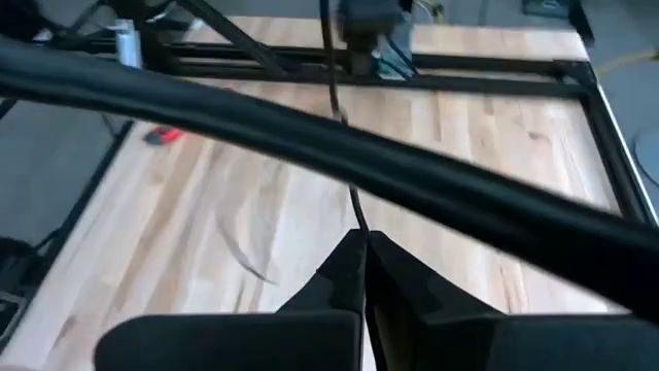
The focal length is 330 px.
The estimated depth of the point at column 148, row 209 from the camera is 46 cm.
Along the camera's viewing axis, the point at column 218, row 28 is 51 cm out.
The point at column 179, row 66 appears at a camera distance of 59 cm.
